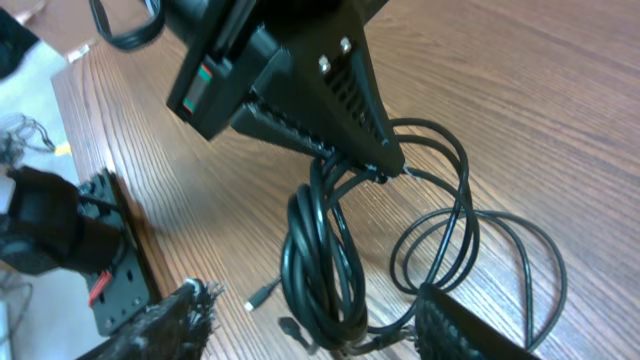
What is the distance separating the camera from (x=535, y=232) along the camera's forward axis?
1.014 feet

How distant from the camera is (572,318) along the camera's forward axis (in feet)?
0.891

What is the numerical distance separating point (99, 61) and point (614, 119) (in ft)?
2.888

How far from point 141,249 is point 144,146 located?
186mm

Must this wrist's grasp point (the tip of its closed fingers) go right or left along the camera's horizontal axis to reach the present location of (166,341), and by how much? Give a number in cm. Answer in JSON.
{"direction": "left", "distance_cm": 3.0}

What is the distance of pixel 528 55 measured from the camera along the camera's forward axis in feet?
1.319

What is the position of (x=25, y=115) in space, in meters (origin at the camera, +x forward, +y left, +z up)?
(2.389, 2.167, 0.466)

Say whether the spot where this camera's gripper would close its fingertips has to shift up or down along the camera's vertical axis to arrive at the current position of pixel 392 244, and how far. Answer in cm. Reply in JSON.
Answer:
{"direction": "down", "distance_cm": 3.5}

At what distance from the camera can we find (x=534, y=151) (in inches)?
13.60

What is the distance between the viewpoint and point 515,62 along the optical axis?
15.84 inches

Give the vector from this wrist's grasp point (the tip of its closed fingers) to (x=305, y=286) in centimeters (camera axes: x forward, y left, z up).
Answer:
(1.9, 0.4, -0.3)

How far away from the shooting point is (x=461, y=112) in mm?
391

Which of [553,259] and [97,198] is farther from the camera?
[97,198]

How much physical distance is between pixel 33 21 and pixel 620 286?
1.003 m

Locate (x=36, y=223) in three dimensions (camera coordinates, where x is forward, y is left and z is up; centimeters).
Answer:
(29.3, 25.6, -4.1)

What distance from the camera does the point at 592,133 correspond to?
0.337m

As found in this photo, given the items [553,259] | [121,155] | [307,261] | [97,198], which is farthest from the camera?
[121,155]

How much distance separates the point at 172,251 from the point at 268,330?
0.557ft

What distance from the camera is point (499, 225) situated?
320 mm

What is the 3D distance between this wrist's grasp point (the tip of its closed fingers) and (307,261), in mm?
20

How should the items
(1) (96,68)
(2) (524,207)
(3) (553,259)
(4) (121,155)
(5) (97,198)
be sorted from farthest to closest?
(1) (96,68) > (4) (121,155) > (5) (97,198) > (2) (524,207) > (3) (553,259)

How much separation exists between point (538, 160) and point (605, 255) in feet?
0.345

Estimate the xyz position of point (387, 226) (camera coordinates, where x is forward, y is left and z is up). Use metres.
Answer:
(0.352, -0.076, -0.052)

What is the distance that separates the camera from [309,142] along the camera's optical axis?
141 mm

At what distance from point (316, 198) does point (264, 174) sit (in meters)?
0.314

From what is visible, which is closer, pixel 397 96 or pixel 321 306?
pixel 321 306

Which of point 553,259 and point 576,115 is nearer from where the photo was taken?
point 553,259
